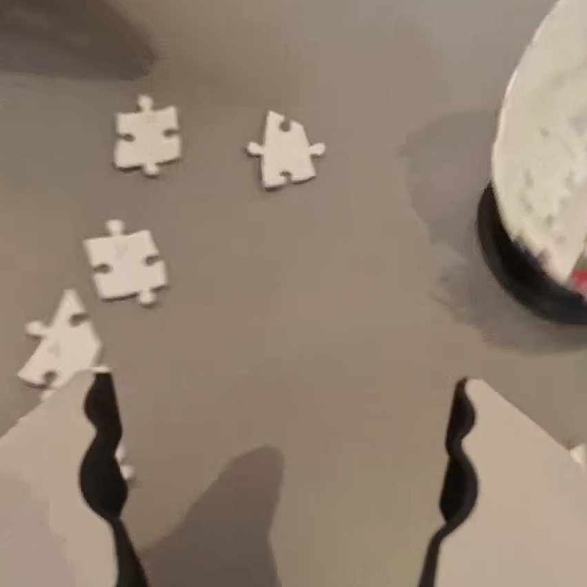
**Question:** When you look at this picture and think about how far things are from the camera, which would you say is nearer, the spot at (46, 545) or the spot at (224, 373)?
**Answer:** The spot at (46, 545)

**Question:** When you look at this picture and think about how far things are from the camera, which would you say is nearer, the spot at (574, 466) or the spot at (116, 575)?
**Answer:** The spot at (116, 575)

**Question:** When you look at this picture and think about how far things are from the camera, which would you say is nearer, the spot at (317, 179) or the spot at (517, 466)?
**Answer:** The spot at (517, 466)

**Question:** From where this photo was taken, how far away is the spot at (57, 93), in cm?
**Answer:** 27.9 cm

